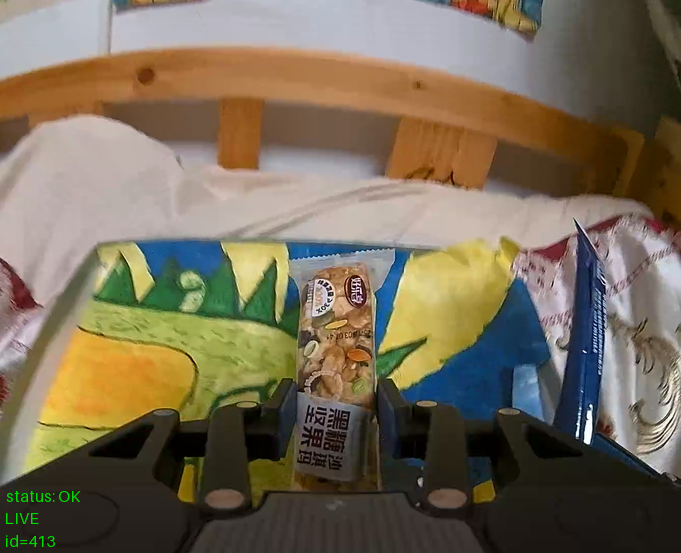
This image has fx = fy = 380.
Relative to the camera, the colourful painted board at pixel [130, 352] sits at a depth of 9.6 inches.
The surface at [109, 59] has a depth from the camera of 12.1 inches.
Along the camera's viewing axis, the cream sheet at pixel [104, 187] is 12.1 inches out.
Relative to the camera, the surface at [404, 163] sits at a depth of 16.0 inches.
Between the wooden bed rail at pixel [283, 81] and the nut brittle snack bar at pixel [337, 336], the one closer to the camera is the nut brittle snack bar.
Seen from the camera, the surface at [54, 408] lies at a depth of 7.8 inches.
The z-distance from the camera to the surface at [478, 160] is 15.8 inches.
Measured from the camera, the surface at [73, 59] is 13.4 inches away.
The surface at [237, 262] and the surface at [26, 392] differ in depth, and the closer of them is the surface at [26, 392].
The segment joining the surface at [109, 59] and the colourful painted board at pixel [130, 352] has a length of 12.4 inches.
